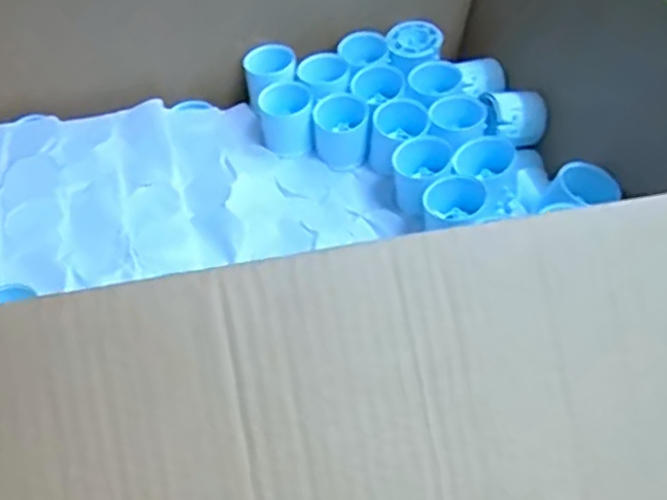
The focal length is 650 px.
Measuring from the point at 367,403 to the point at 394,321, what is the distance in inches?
1.56

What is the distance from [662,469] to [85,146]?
547 millimetres

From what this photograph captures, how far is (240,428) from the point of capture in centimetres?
27.9

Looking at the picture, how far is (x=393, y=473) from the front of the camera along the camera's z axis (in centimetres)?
29.0

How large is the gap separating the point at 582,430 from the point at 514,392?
0.040 metres

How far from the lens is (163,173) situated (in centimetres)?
61.9

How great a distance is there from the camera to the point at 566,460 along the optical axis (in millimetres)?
312

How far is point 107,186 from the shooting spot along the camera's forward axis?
0.603 meters

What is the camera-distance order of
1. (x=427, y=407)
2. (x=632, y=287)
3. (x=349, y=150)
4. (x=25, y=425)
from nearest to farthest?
(x=25, y=425) < (x=427, y=407) < (x=632, y=287) < (x=349, y=150)

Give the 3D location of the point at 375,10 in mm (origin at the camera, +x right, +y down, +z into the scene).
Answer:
(43, -249, 707)

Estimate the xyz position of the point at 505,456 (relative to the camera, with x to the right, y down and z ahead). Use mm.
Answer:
(81, 97, 306)

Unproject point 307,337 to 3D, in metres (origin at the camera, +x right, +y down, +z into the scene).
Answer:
(-0.012, 0.039, 0.289)

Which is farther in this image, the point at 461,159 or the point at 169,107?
the point at 169,107

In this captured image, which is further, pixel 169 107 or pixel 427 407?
pixel 169 107

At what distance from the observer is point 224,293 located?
0.936 feet

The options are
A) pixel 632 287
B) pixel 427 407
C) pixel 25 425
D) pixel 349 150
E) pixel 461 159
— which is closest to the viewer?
pixel 25 425

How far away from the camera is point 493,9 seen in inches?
27.23

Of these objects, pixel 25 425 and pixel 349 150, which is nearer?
pixel 25 425

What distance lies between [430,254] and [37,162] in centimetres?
45.1

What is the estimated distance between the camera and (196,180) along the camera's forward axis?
61.7cm

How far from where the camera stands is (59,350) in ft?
0.863

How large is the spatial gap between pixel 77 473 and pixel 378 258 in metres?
0.163

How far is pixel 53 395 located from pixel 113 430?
2.9 cm
